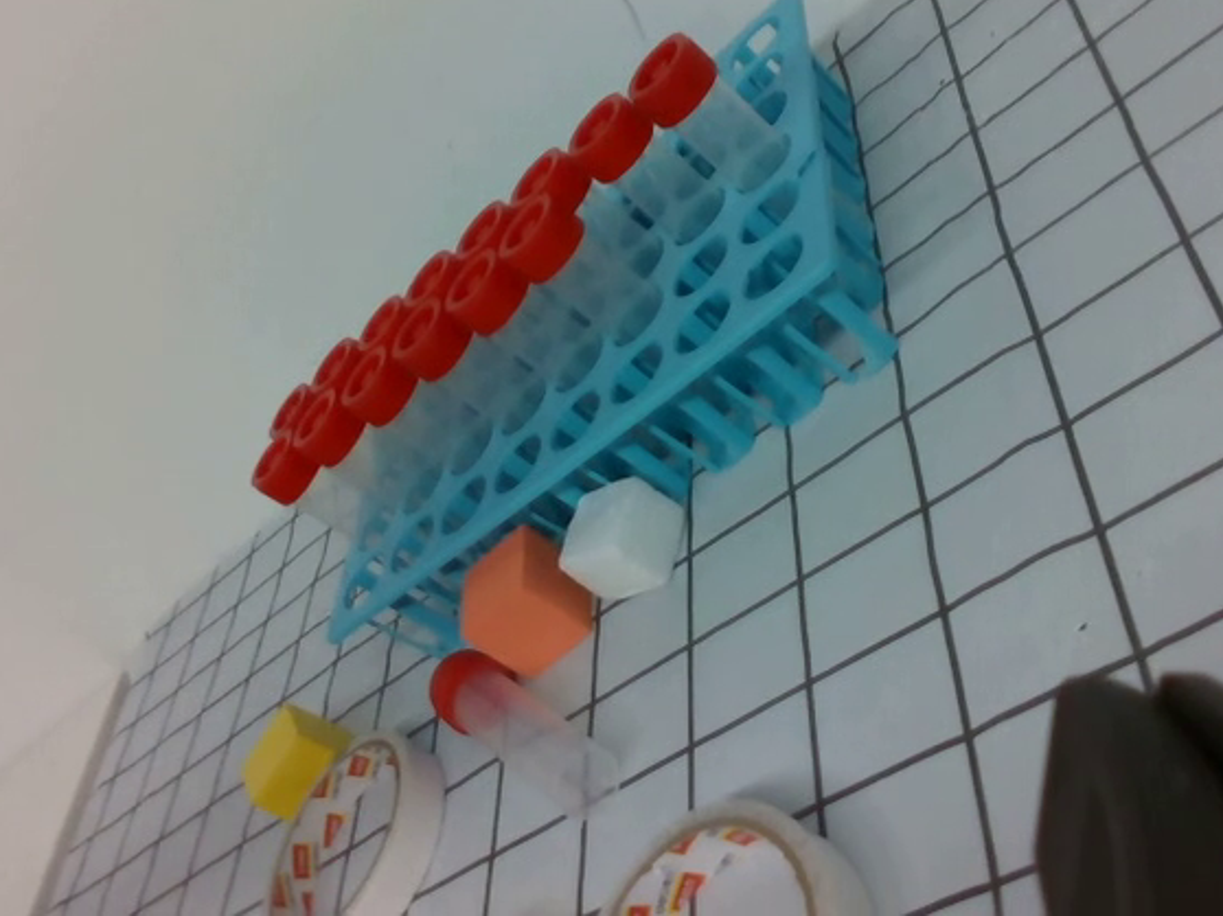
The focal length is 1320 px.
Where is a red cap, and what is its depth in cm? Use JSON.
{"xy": [673, 77], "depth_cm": 43.2}
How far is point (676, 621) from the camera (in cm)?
42.3
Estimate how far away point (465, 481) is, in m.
0.492
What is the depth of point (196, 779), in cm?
67.1
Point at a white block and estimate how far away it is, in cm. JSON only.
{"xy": [621, 553], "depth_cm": 42.7}
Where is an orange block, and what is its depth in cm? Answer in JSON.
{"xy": [527, 614], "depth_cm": 44.6}
